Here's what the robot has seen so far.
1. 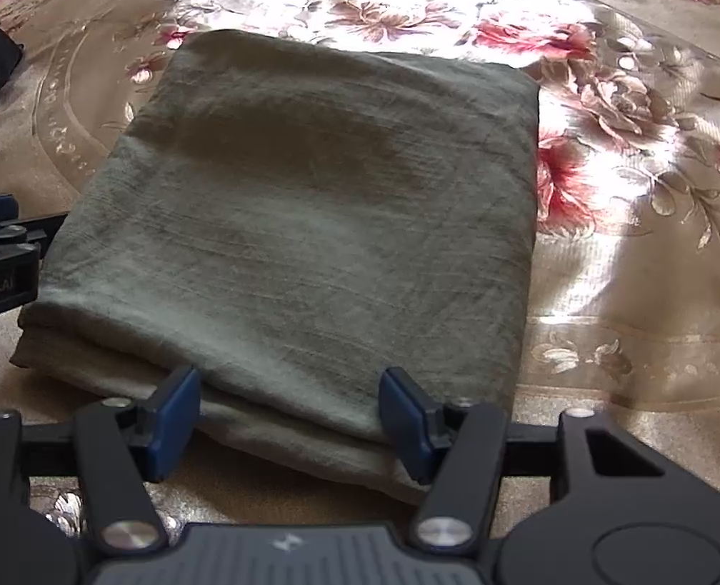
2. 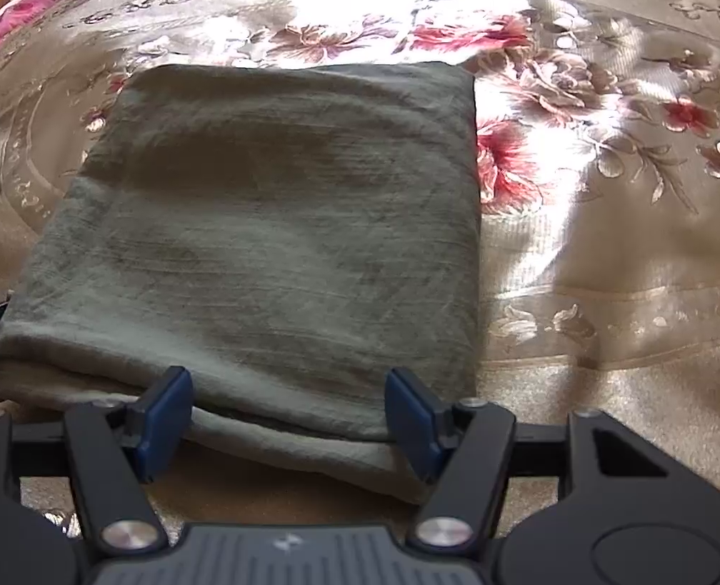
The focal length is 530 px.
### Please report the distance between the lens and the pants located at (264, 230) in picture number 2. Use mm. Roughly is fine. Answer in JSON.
{"estimate_mm": 214}

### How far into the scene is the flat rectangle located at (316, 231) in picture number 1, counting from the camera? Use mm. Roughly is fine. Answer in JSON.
{"estimate_mm": 205}

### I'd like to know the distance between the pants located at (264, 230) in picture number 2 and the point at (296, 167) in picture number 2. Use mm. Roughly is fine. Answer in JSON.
{"estimate_mm": 36}

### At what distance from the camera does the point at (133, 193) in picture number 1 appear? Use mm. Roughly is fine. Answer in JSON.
{"estimate_mm": 213}

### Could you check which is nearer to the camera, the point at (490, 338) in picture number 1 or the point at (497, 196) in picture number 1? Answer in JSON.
{"estimate": "point at (490, 338) in picture number 1"}

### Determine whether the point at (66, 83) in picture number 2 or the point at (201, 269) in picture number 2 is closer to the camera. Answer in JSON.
{"estimate": "point at (201, 269) in picture number 2"}

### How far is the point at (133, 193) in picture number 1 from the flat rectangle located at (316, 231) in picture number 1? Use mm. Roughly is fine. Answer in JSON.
{"estimate_mm": 83}

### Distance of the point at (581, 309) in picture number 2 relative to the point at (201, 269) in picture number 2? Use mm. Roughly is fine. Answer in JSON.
{"estimate_mm": 152}

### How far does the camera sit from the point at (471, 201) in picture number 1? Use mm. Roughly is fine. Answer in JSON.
{"estimate_mm": 210}

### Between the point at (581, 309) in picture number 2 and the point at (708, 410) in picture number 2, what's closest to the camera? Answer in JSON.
{"estimate": "point at (708, 410) in picture number 2"}

